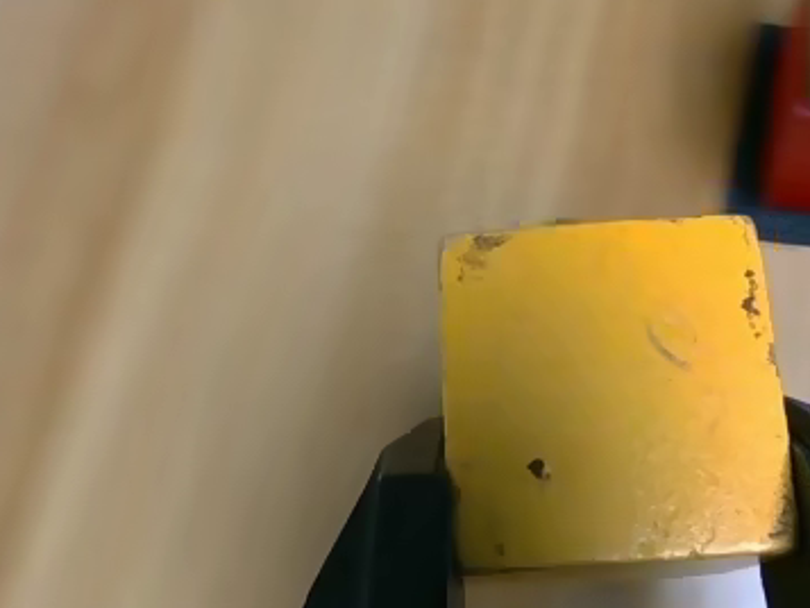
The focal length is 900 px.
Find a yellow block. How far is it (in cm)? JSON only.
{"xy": [620, 400], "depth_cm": 10.8}
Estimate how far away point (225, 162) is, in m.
0.215
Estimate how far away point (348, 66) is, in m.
0.218
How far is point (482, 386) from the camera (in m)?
0.112
